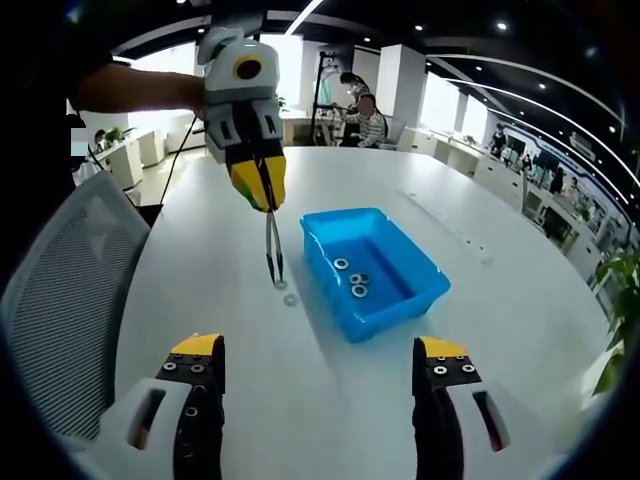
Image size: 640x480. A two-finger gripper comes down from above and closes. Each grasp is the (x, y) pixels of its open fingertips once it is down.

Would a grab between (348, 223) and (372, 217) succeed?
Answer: No

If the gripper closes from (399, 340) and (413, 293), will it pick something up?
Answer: No

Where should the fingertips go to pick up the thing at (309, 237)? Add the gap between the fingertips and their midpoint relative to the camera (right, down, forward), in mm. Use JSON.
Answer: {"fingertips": [[310, 302], [337, 263]], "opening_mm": 65, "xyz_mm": [4, 40, 228]}

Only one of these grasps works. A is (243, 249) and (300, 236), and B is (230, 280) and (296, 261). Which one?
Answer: A

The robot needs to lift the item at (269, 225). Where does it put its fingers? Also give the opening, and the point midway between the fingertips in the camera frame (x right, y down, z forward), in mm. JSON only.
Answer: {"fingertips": [[258, 243], [286, 241]], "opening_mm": 28, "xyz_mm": [-47, -2, 201]}

